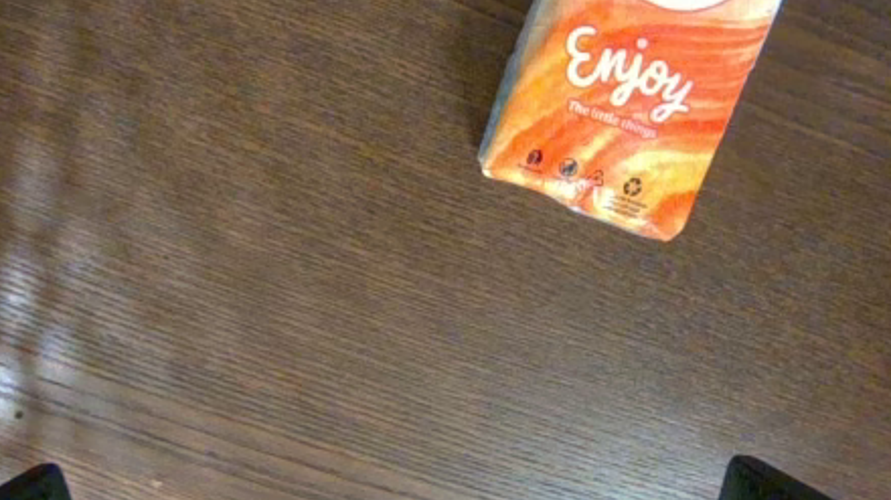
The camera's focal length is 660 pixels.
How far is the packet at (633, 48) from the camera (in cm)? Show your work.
Actual span ≈ 5.1 cm
Endpoints: (530, 8), (740, 89)
Span in pixels = √((740 − 530)² + (89 − 8)²) = 225 px
Depth = focal length × actual span / span in pixels = 660 × 5.1 / 225 = 15.0 cm
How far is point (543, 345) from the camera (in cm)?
19.8
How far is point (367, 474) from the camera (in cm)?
21.4
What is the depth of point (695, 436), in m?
0.200
